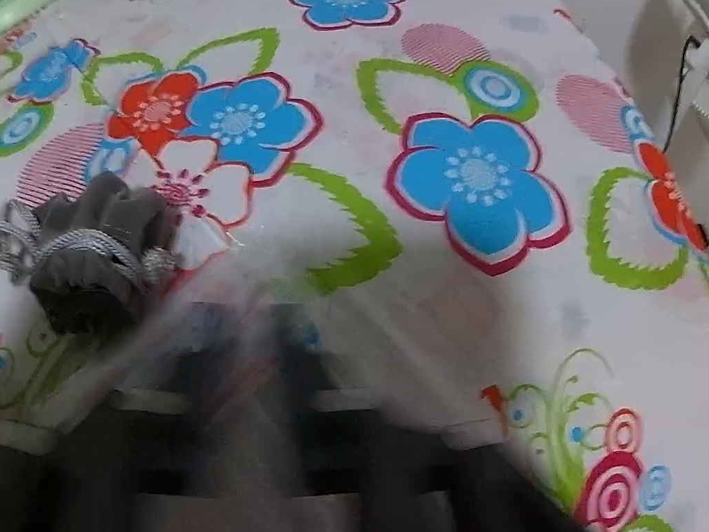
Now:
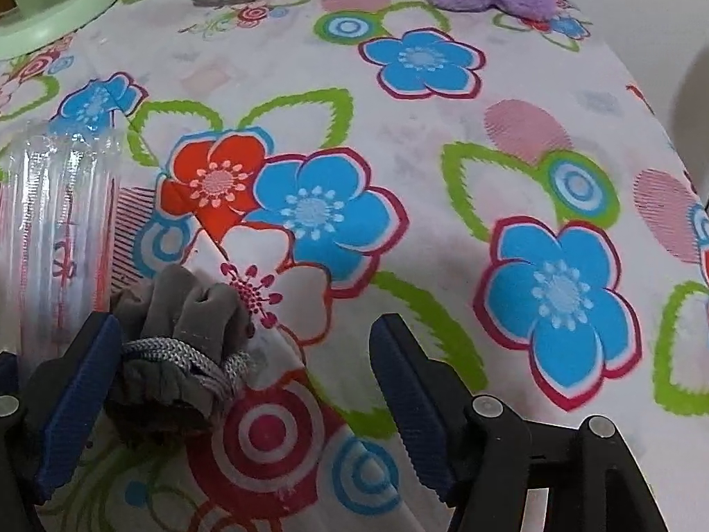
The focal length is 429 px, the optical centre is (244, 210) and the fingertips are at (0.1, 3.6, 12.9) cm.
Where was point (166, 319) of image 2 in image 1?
[93, 216]
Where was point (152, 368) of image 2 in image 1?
[75, 256]
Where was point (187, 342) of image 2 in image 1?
[109, 234]
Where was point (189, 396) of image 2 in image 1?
[106, 281]
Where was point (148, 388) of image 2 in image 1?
[72, 274]
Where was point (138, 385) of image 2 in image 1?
[62, 272]
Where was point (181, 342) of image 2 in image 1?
[103, 234]
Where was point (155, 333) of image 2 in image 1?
[80, 226]
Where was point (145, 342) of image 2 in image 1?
[71, 234]
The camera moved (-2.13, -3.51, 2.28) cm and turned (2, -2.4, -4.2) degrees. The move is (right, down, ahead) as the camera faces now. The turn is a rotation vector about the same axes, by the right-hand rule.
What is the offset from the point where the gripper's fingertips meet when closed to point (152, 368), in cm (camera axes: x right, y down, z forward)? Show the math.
Match in image 1: (75, 256)
Lens distortion: too large to triangulate
Depth by eye ≈ 11.9 cm
Right of the camera ≈ -2.7 cm
Down from the camera ≈ 4.7 cm
Offset = (right, down, depth) − fingertips = (-2.7, 4.7, 11.9) − (0.1, 3.6, 12.9) = (-2.8, 1.1, -1.0) cm
Is that point where the fingertips would close? maybe
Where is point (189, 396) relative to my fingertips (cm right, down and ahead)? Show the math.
Match in image 1: (106, 281)
Lens distortion: too large to triangulate
Depth by eye ≈ 11.7 cm
Right of the camera ≈ -1.6 cm
Down from the camera ≈ 5.5 cm
Offset = (right, down, depth) − fingertips = (-1.6, 5.5, 11.7) − (0.1, 3.6, 12.9) = (-1.7, 1.9, -1.2) cm
Is that point where the fingertips would close? maybe
